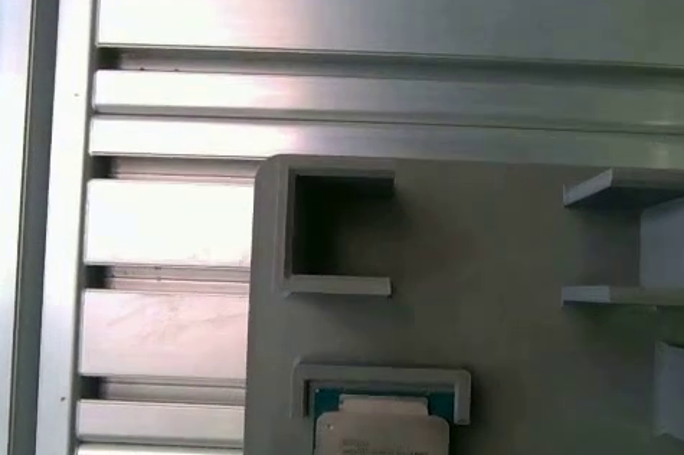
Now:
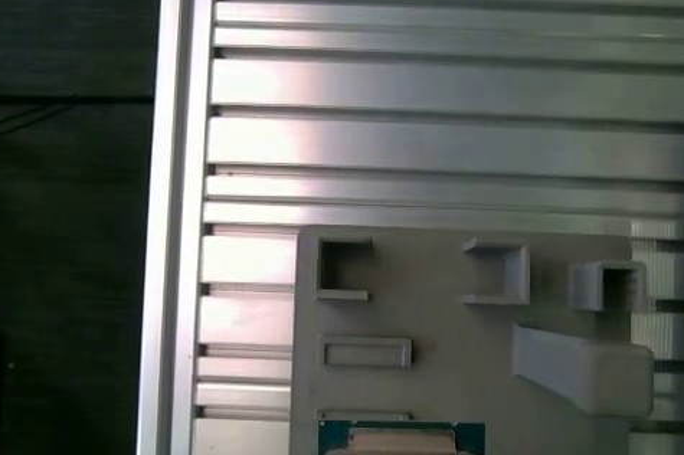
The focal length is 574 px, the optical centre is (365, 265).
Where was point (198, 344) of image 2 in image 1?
[78, 377]
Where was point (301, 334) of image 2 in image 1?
[261, 359]
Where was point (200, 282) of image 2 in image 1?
[84, 264]
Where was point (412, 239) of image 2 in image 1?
[470, 183]
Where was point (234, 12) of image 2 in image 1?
out of view
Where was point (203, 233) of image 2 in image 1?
[90, 175]
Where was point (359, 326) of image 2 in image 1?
[372, 344]
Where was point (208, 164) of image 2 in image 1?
[98, 49]
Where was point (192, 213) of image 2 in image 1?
[69, 138]
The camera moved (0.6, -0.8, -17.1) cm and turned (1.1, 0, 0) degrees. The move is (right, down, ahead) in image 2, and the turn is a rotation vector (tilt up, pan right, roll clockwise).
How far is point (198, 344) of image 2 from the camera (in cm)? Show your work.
Match in image 1: (78, 377)
Lens distortion: small
Without the rotation = (78, 377) rotated by (-1.1, 0, 0) degrees = (77, 388)
Parallax in x = 77 − 198 = -121 px
Pixels from centre = 77 − 365 = -288 px
Depth = (focal length × move right − pixels from centre × move ahead) ÷ parallax = (574 × 0.6 − (-288) × (-17.1)) ÷ (-121) = (344.4 − 4924.8) ÷ (-121) = -4580.4 ÷ (-121) = 37.9 cm
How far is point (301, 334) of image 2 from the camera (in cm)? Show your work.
Match in image 1: (261, 359)
Lens distortion: small
Without the rotation = (261, 359) rotated by (-1.1, 0, 0) degrees = (261, 370)
Parallax in x = 261 − 301 = -40 px
Pixels from centre = 261 − 365 = -104 px
Depth = (focal length × move right − pixels from centre × move ahead) ÷ parallax = (574 × 0.6 − (-104) × (-17.1)) ÷ (-40) = (344.4 − 1778.4) ÷ (-40) = -1434 ÷ (-40) = 35.9 cm
